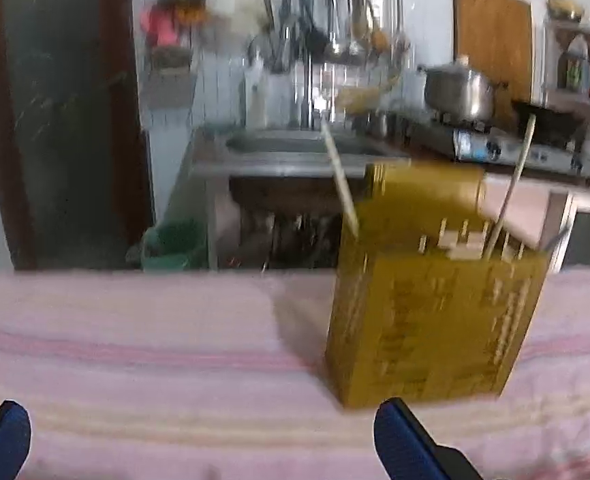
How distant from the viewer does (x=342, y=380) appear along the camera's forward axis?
304 millimetres

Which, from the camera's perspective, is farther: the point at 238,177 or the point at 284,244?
the point at 284,244

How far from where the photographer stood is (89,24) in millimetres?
1245

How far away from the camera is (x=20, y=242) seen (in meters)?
1.498

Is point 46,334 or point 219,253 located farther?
point 219,253

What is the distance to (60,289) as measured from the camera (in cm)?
40.1

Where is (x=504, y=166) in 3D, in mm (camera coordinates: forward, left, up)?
(1188, -663, 237)

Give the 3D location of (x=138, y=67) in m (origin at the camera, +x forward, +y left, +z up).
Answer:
(1.334, 0.519, 0.626)

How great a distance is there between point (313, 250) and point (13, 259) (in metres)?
1.264

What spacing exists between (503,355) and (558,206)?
3.993 feet

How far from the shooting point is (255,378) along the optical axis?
319 mm

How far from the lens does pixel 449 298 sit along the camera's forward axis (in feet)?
0.888

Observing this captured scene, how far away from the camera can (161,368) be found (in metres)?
0.315

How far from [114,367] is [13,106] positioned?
4.840 ft

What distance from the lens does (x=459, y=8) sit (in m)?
1.444

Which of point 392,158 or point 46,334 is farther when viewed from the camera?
point 392,158

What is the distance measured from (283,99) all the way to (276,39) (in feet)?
0.706

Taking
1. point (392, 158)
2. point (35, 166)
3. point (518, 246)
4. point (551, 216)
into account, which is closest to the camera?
point (518, 246)

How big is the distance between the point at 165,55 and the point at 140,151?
39.7 centimetres

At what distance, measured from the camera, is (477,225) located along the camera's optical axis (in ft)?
1.120

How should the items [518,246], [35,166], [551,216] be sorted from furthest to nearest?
[35,166]
[551,216]
[518,246]

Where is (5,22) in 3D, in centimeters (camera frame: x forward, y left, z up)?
(115.0, 100.8, 87.1)

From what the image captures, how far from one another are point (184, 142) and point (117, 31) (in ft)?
1.614
